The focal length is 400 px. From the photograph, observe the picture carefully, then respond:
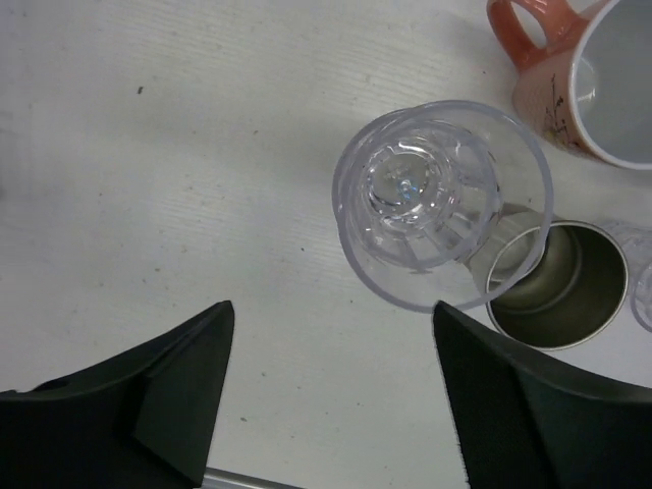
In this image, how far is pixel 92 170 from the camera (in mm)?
293

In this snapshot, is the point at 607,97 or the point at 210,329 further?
the point at 607,97

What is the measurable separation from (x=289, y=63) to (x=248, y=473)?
0.355 meters

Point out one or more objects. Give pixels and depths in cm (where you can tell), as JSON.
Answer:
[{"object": "tan cup", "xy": [560, 286], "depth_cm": 26.8}, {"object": "clear glass", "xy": [443, 199]}, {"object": "salmon mug", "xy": [581, 83]}]

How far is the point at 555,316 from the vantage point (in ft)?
0.836

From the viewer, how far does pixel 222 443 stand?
0.364m

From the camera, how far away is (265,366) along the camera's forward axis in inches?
13.29

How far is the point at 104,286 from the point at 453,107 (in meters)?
0.300

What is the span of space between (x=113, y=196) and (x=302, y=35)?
18.0 centimetres

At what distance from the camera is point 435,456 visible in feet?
1.180

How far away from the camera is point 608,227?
0.949 feet

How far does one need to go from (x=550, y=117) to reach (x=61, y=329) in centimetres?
38.8

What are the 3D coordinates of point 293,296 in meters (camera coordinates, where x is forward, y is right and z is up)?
(0.317, -0.032, -0.036)

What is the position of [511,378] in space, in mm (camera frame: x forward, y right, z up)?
(85, 38, -27)

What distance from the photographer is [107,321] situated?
0.331 meters

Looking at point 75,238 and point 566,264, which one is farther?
point 75,238

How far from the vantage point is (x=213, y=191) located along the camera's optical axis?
294mm
